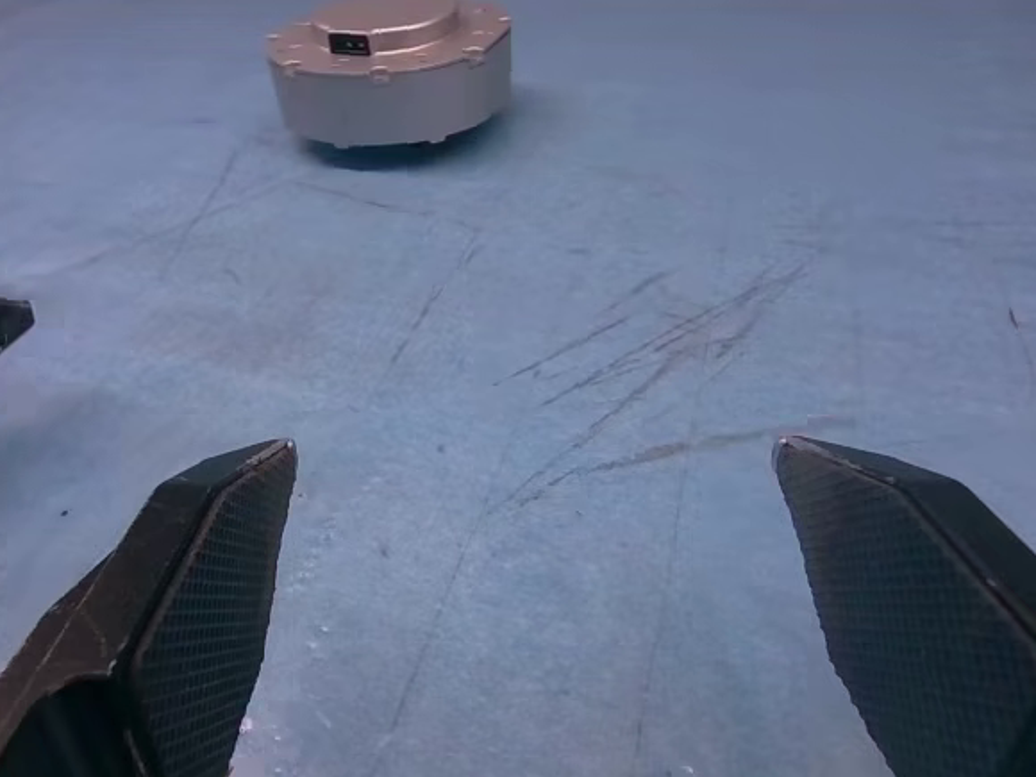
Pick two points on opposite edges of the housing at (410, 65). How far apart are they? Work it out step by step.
Actual size ≈ 9.1 cm
Edges: (273, 71), (510, 62)
Size in pixels = √((510 - 273)² + (71 - 62)²) = 237 px
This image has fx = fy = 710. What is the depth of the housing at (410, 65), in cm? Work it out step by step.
Distance = focal length × actual size / size in pixels = 710 × 9.1 / 237 = 27.3 cm
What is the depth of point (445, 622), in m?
0.132
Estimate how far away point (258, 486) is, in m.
0.087
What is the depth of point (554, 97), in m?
0.309
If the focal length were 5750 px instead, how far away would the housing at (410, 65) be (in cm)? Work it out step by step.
Distance = focal length × actual size / size in pixels = 5750 × 9.1 / 237 = 220.8 cm
